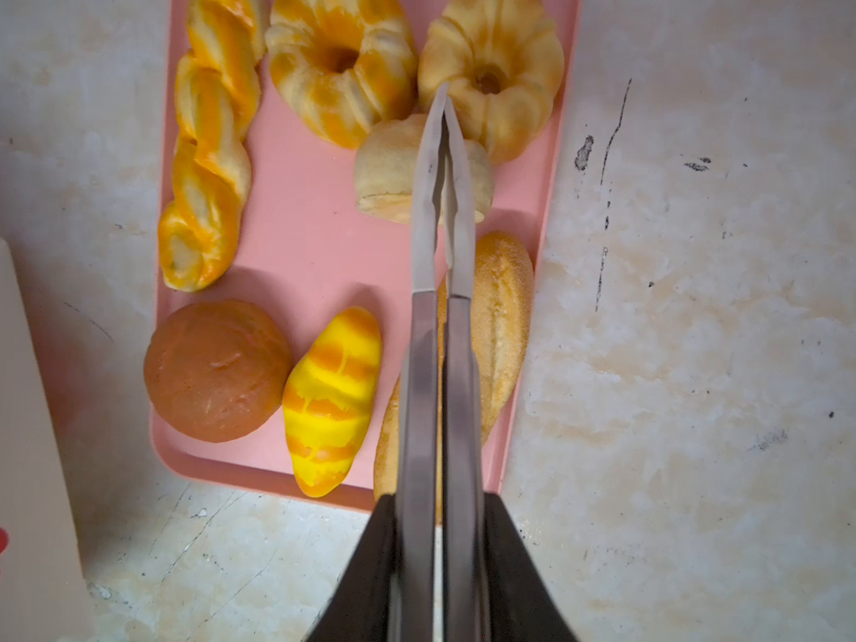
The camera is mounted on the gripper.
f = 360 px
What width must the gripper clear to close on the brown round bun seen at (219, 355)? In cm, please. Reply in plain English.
8.8cm or so.
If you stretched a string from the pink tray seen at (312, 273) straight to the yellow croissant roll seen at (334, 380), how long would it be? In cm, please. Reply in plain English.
approx 7.6cm
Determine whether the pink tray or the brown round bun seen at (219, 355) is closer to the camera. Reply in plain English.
The brown round bun is nearer the lens.
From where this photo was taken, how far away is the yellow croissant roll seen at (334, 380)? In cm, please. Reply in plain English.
Its depth is about 23.3cm.
